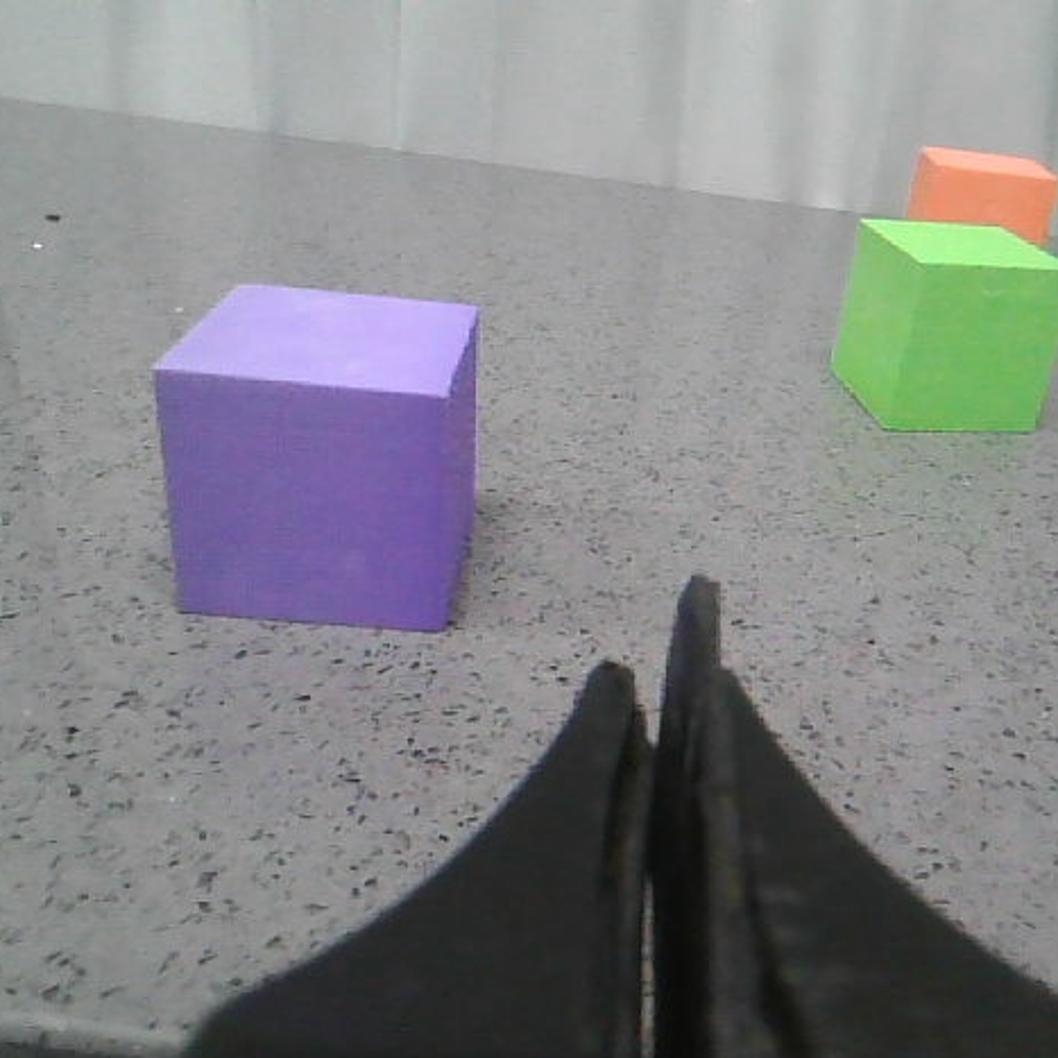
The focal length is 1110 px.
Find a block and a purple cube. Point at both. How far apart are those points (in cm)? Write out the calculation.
Block: pixel (952, 327), depth ≈ 38.8 cm
Purple cube: pixel (318, 408), depth ≈ 23.3 cm
Gap across the image ≈ 17.6 cm
Depth gap = 38.8 - 23.3 = 15.5 cm
Straight-line distance = √(gap across the image² + depth gap²) = √(17.6² + 15.5²) = 23.5 cm
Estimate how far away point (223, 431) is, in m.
0.234
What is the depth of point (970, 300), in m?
0.384
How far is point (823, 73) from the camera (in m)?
0.709
